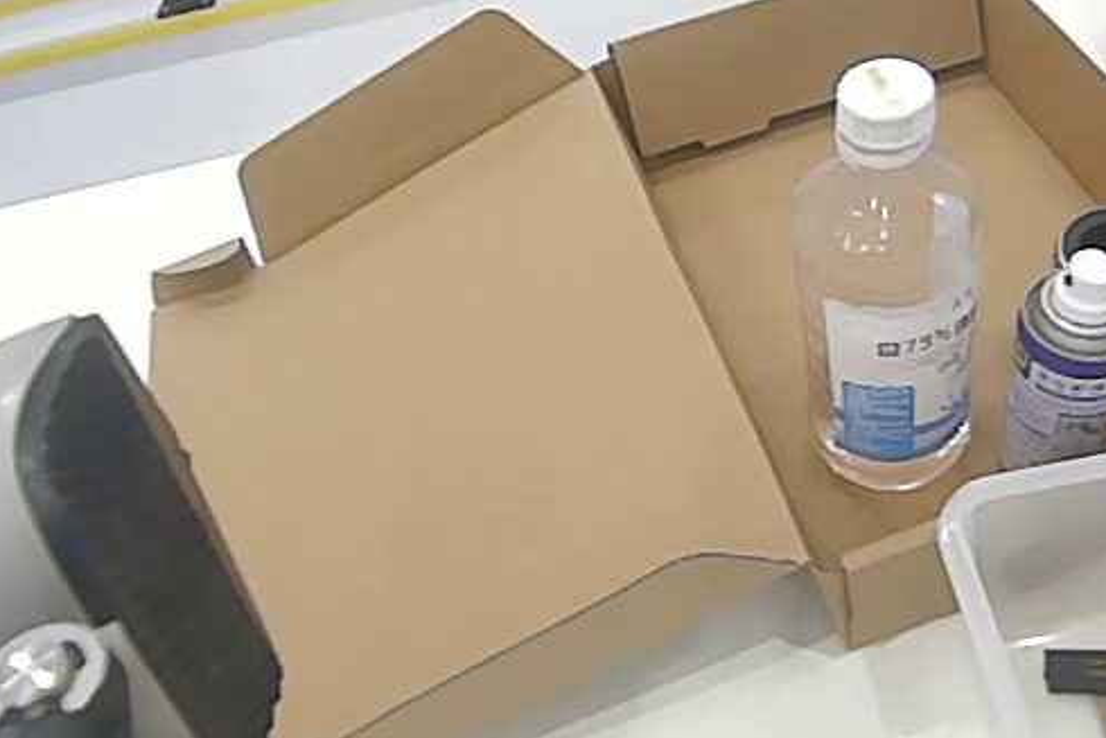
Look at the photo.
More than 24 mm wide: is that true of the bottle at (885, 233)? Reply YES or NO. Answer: YES.
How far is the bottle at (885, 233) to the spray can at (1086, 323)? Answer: 77 mm.
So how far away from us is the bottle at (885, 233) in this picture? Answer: 351 mm.
